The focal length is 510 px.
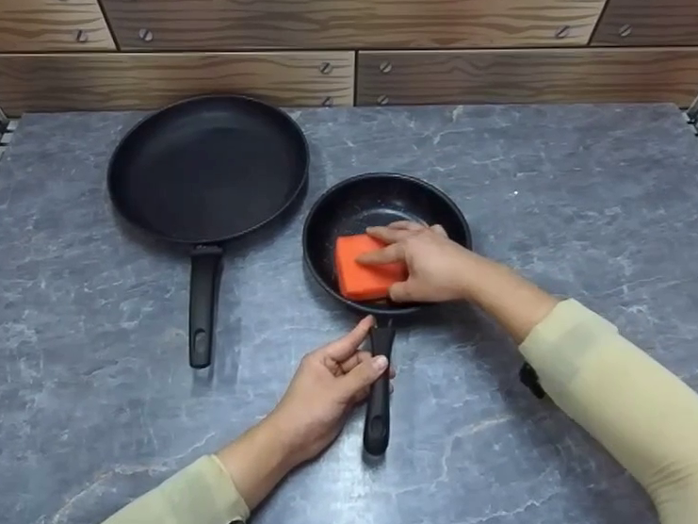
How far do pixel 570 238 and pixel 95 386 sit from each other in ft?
2.069

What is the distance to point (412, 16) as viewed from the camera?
0.706 meters

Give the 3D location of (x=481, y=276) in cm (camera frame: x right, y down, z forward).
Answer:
(13.9, 1.4, 54.0)

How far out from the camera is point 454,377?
1.987 ft

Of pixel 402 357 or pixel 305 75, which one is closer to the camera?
pixel 402 357

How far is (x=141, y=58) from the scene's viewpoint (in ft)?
2.462

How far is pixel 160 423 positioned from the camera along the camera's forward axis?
1.881 feet

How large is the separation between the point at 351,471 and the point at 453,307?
0.705 ft

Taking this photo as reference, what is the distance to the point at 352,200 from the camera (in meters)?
0.706

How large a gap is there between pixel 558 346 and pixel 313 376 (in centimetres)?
23.8

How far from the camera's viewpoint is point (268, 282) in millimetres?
664

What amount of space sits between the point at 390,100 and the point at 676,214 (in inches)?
18.13

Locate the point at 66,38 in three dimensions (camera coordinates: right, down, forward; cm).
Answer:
(-40.7, -32.3, 71.2)

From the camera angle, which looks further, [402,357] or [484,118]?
[484,118]

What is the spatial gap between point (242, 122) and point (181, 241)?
8.33 inches

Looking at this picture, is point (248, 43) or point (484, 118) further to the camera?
point (484, 118)

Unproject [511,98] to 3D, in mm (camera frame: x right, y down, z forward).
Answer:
(273, -275, 841)

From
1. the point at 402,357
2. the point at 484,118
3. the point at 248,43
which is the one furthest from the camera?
the point at 484,118

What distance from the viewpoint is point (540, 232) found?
2.339ft

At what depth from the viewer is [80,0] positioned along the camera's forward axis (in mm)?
667

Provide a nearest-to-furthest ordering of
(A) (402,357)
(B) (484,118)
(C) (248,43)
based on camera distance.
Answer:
(A) (402,357) → (C) (248,43) → (B) (484,118)

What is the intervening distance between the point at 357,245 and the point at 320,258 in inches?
2.04

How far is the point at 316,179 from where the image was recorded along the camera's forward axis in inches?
29.68
